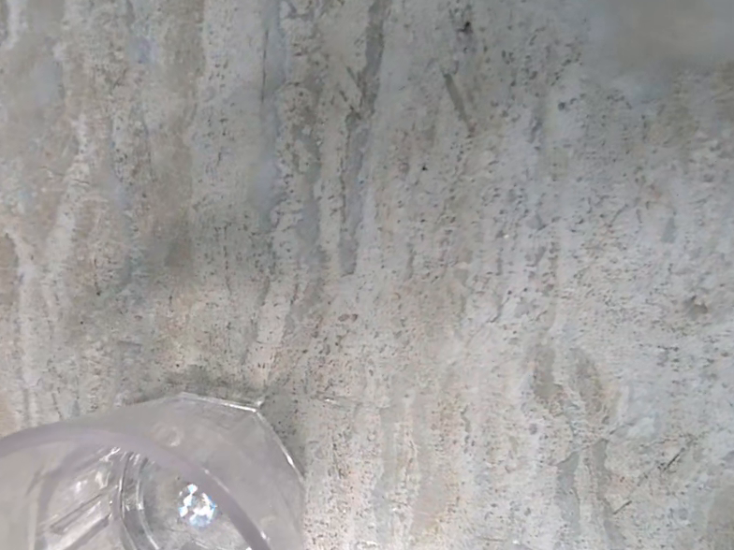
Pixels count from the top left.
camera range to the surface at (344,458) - 0.194 metres
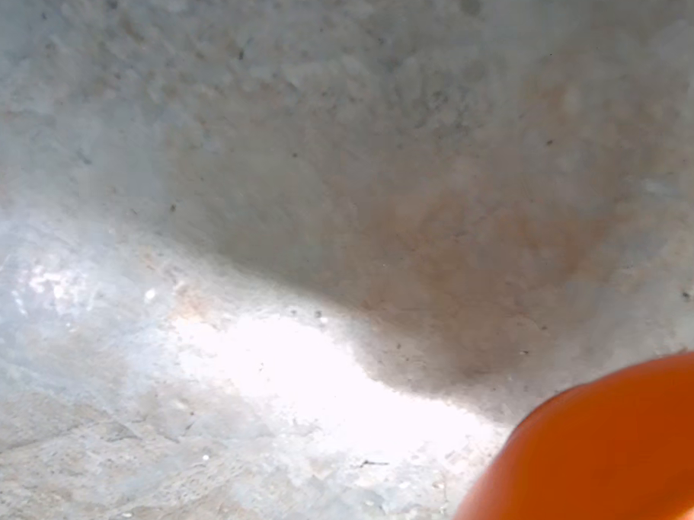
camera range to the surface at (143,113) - 0.119 metres
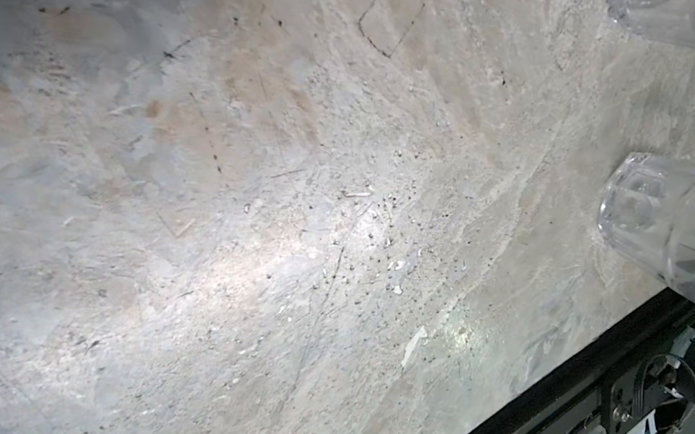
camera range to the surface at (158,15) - 0.169 metres
